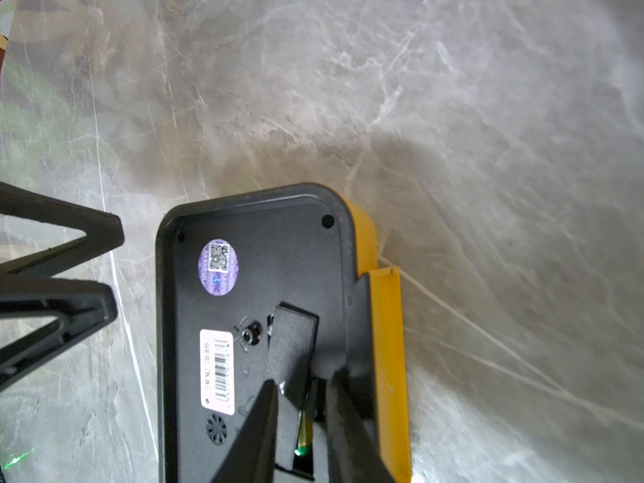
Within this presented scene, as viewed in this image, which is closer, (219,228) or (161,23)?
(219,228)

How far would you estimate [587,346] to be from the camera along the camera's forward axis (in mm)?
101

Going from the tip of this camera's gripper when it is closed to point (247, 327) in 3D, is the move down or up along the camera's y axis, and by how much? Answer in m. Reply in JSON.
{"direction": "up", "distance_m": 0.019}

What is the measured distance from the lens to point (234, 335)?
0.109 meters

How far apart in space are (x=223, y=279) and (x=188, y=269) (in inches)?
0.85

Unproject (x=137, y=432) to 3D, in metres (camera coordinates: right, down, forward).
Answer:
(-0.136, 0.130, 0.189)

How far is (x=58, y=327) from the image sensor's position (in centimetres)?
8.2

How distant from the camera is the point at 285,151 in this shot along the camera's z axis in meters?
0.147

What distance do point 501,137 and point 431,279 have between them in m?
0.059

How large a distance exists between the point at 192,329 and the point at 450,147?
13.4 centimetres

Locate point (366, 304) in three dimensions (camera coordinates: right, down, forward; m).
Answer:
(0.013, 0.017, 0.082)

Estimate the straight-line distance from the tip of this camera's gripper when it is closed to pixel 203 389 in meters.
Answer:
0.051

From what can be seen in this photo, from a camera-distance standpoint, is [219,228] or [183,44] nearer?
[219,228]

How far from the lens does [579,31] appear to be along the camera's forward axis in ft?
0.341

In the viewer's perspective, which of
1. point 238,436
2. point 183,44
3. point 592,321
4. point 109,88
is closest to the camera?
point 238,436

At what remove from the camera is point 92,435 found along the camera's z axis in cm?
21.0

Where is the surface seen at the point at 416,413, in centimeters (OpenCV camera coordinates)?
(4.0, 6.9, 12.0)

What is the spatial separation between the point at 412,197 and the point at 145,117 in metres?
0.198

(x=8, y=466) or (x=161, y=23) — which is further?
(x=8, y=466)

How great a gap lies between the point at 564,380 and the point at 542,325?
0.018 meters

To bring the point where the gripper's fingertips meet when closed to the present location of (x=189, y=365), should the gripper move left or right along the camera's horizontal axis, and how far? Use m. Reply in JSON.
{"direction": "left", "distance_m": 0.053}

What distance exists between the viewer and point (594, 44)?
102mm

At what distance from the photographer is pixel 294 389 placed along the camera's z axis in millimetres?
94

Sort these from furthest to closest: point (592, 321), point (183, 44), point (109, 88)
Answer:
point (109, 88) > point (183, 44) > point (592, 321)

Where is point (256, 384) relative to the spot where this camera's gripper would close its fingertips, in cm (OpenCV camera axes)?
(-1.8, 0.2, 0.9)

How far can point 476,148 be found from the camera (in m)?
0.115

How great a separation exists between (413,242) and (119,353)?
22.6 cm
